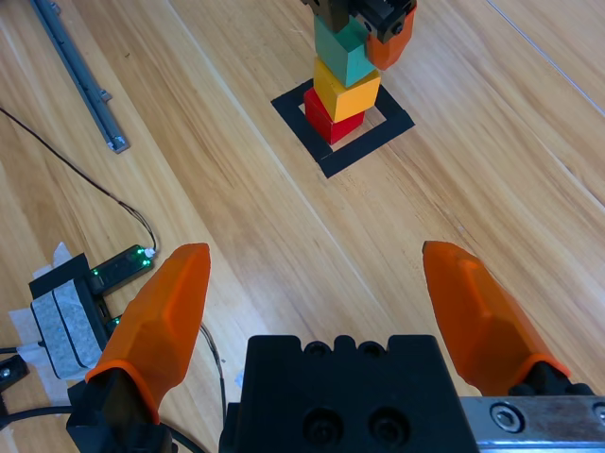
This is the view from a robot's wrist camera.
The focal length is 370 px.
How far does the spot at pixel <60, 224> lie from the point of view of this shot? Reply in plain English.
The spot at pixel <60, 224> is at a depth of 0.349m.

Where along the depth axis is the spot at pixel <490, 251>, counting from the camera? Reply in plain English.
The spot at pixel <490, 251> lies at roughly 0.324m from the camera.

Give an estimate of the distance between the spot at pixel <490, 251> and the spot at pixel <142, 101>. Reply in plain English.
The vector from the spot at pixel <490, 251> to the spot at pixel <142, 101> has a length of 0.368m.

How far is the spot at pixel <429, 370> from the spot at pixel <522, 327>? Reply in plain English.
The Euclidean distance from the spot at pixel <429, 370> to the spot at pixel <522, 327> measures 0.039m.

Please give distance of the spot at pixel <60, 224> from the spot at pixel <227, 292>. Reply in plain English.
As the crow flies, the spot at pixel <60, 224> to the spot at pixel <227, 292> is 0.176m.

